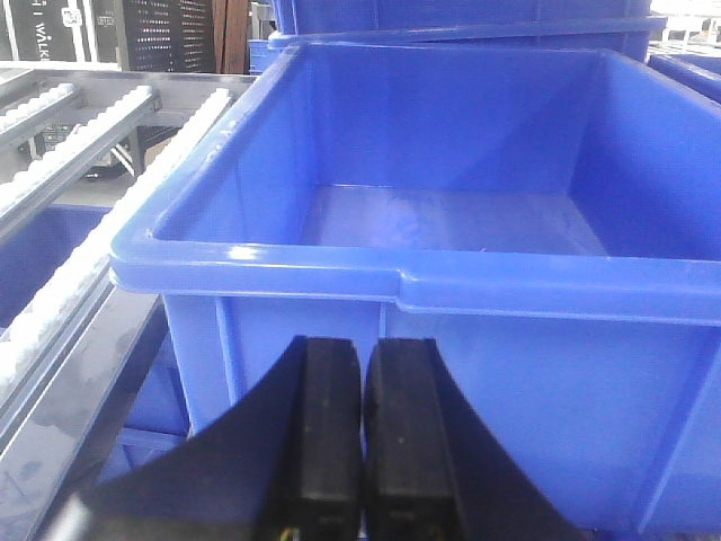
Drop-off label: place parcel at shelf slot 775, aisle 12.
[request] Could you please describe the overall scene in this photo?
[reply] A large, empty blue plastic container fills most of the view, with a dark two-fingered gripper pointing towards it from the bottom edge. To the left are metal rails lined with white rollers, and more blue containers and a black crate can be seen in the background.
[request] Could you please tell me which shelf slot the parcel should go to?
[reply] Slot 775
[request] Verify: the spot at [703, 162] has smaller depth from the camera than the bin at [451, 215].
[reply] yes
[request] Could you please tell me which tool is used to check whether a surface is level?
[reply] A spirit level
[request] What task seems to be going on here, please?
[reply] Possibly picking or placing items in bins
